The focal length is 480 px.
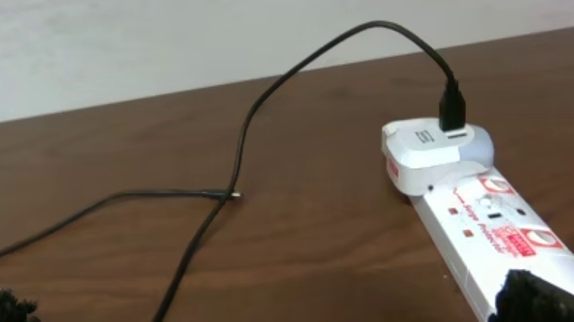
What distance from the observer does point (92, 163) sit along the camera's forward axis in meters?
0.485

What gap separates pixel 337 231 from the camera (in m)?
0.357

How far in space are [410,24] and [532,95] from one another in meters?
0.170

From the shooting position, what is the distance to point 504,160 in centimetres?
40.6

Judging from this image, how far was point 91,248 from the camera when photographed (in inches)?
14.64

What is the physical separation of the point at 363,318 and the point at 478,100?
0.295 metres

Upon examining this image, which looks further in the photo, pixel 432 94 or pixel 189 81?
pixel 189 81

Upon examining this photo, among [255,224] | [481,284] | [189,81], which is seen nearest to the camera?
[481,284]

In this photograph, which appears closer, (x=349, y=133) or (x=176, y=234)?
(x=176, y=234)

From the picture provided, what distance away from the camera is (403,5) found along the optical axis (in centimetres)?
57.6

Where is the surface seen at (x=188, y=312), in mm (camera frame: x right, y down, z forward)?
(-65, 100, 309)

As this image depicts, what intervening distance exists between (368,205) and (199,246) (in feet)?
0.441

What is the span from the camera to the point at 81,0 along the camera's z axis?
527mm

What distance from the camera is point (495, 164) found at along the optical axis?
15.90 inches

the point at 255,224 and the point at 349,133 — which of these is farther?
the point at 349,133

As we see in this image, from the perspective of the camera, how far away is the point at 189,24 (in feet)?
1.829

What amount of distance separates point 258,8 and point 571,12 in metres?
0.384

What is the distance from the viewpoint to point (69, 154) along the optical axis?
0.506m

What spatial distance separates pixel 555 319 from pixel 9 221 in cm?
44.8

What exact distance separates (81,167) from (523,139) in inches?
16.60

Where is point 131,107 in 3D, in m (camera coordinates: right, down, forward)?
(-0.197, -0.068, 0.585)

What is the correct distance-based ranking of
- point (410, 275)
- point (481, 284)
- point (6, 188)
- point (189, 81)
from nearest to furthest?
1. point (481, 284)
2. point (410, 275)
3. point (6, 188)
4. point (189, 81)

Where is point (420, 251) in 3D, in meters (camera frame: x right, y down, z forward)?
(0.090, 0.061, 0.332)
